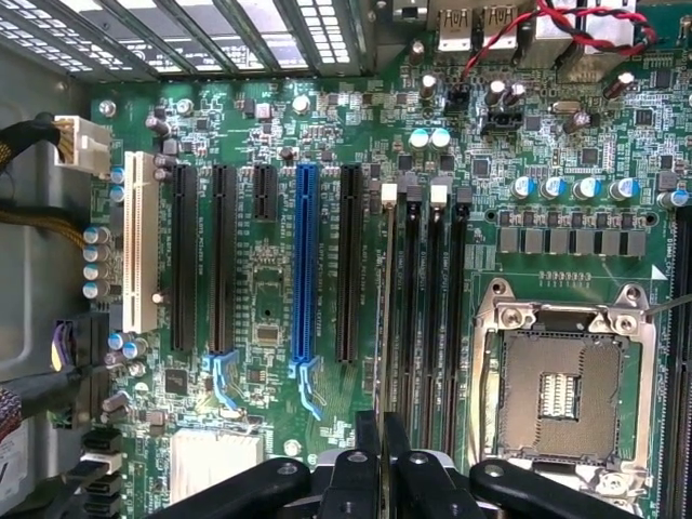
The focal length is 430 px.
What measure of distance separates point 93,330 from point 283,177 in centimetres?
11.9

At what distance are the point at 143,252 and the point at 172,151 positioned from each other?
52mm

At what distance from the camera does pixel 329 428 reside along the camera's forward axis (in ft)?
0.68

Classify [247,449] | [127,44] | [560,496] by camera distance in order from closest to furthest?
[560,496] → [127,44] → [247,449]

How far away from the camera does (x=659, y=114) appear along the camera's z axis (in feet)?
0.59

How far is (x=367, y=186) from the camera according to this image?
0.652 ft

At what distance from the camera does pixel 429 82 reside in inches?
7.13

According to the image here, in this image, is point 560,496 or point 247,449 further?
point 247,449

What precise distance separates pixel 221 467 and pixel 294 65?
19.3 centimetres

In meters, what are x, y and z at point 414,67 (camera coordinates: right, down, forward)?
(0.032, -0.090, 0.194)

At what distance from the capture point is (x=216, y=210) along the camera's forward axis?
0.656 ft

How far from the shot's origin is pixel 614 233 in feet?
0.59

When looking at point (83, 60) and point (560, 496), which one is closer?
point (560, 496)

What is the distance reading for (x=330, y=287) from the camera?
0.669 ft

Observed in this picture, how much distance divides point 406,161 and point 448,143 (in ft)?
0.07

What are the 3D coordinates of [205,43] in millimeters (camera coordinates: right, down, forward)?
(-57, -91, 173)

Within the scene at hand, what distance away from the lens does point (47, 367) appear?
20.3 centimetres

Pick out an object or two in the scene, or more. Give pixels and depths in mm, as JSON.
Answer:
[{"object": "ram", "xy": [386, 314], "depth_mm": 197}, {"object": "board", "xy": [271, 314], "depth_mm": 208}, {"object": "socket", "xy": [562, 378], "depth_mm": 189}]
